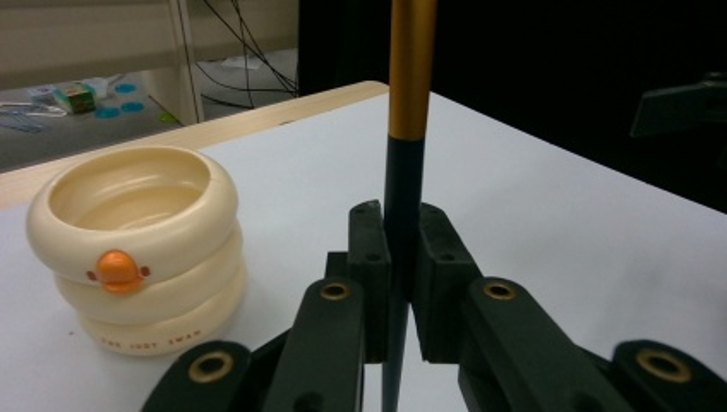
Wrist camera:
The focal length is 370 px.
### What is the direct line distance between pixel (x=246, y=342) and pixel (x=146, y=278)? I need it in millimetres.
89 millimetres.

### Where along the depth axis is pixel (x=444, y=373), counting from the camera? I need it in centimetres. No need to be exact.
24 centimetres.

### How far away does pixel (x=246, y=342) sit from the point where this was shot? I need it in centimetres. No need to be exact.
24 centimetres.

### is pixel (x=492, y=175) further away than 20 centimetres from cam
Yep.

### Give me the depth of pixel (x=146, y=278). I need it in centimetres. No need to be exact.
18 centimetres.

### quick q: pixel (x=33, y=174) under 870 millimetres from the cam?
Yep.

